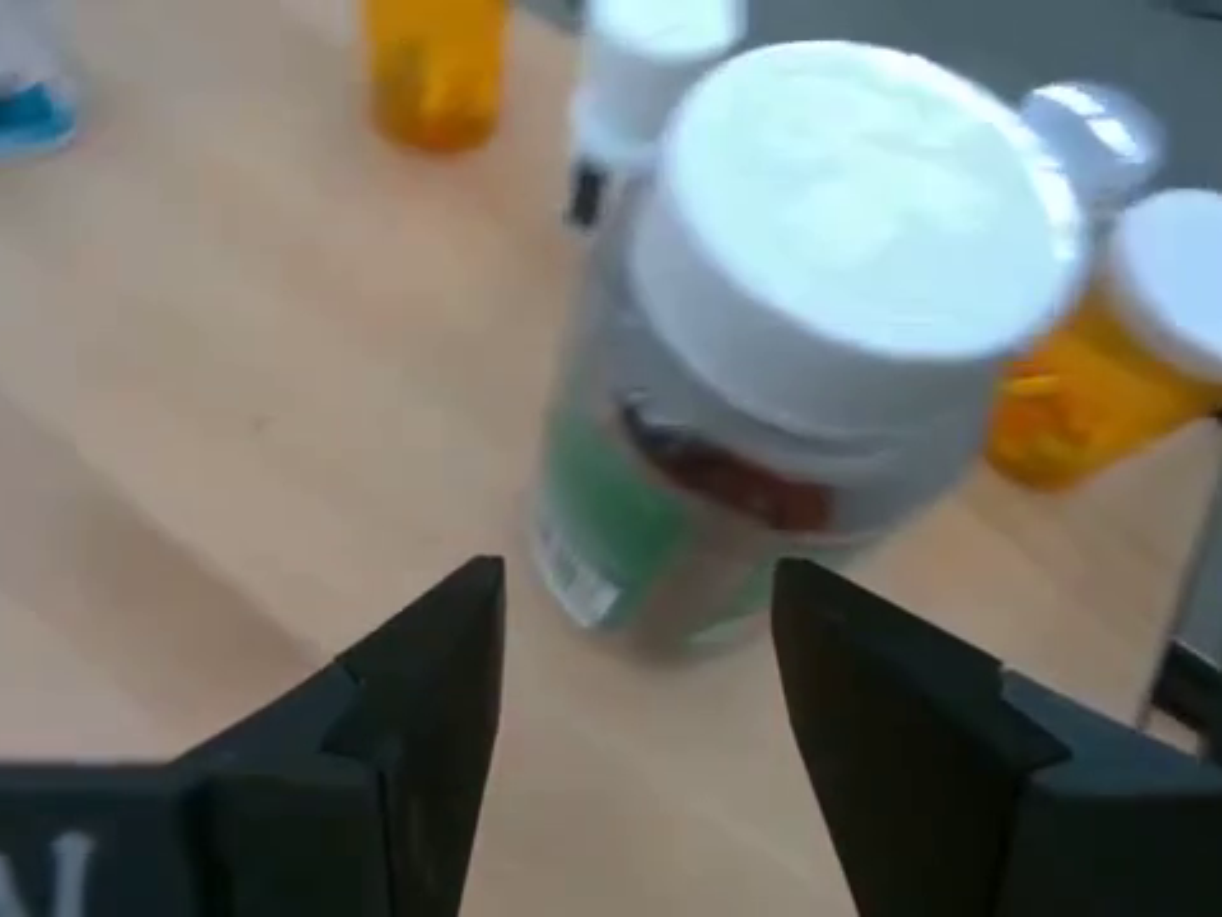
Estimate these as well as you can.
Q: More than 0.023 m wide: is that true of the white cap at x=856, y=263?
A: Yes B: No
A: A
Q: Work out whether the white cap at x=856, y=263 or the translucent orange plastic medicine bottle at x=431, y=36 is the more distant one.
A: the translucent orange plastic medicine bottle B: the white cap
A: A
